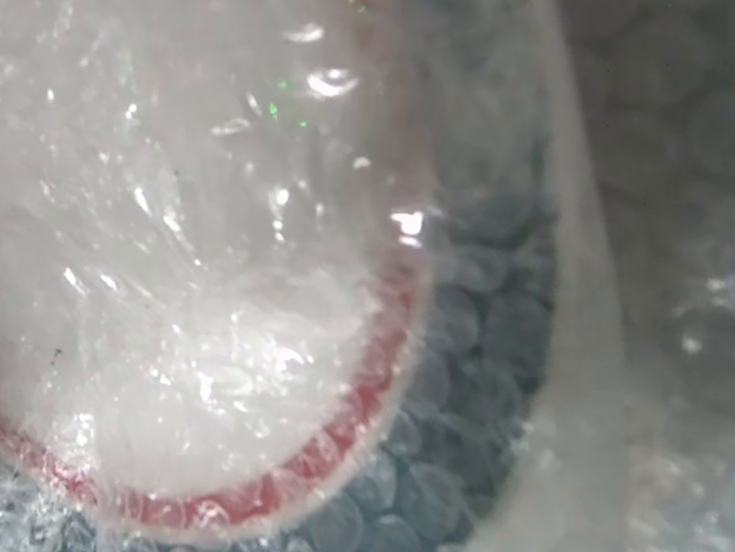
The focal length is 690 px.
Quick one: depth of the surface at column 238, row 59? (in inches) 4.3in
Looking at this photo, what's the depth of the surface at column 266, row 66? (in inches) 4.3in
Is the surface at column 196, row 116 less than 2in away from where the picture was taken? Reply YES or NO. NO
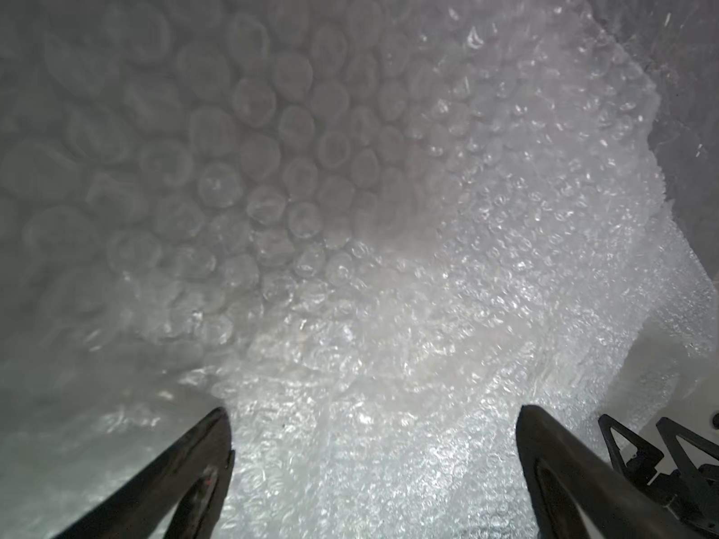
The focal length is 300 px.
Quick one: depth of the surface at column 403, row 114? (in inches) 3.7in
Looking at this photo, what's the depth of the surface at column 655, row 211? (in inches) 8.0in
Is the surface at column 477, row 20 less than 2in away from where the picture was taken? Reply YES or NO. NO
